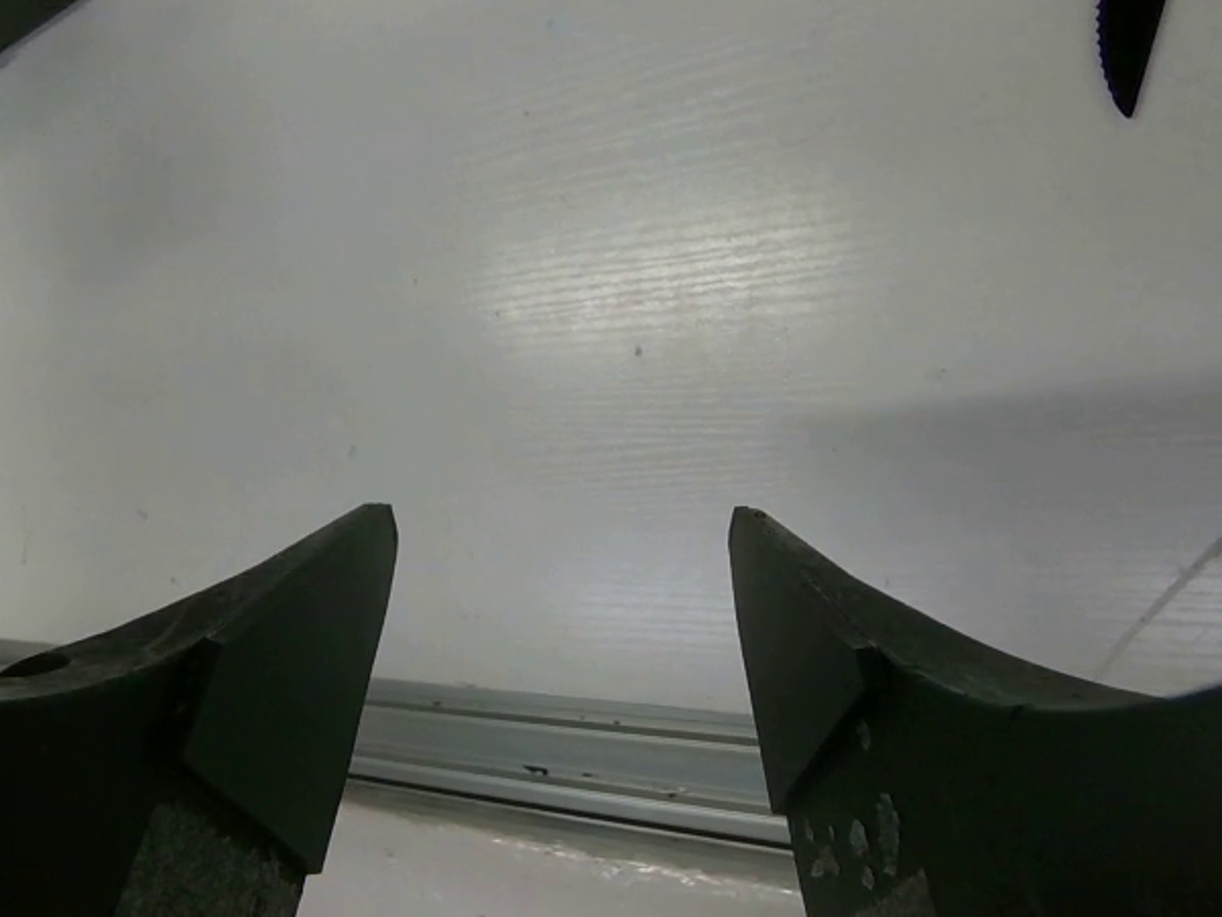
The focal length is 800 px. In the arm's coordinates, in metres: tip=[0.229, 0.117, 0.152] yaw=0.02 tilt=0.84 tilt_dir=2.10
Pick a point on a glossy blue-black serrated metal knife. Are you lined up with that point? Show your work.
Glossy blue-black serrated metal knife: at (1129, 13)
Spot straight below the gripper: (770, 420)
Offset right in the image ≈ 0.091 m
Offset up in the image ≈ 0.114 m
Image right, in the arm's axes = (cos(yaw), sin(yaw)) = (cos(0.02), sin(0.02)) = (1.000, 0.020)
Image up, in the arm's axes = (-sin(yaw), cos(yaw)) = (-0.020, 1.000)
Move = offset right * image right + offset up * image up = 0.091 * (1.000, 0.020) + 0.114 * (-0.020, 1.000) = (0.089, 0.116) m
Target = tip + move = (0.229, 0.117) + (0.089, 0.116) = (0.318, 0.233) m
Distance to move = sqrt(0.089^2 + 0.116^2) = 0.146 m
Lined up (within 0.02 m)? 0.146 >= 0.02, so no
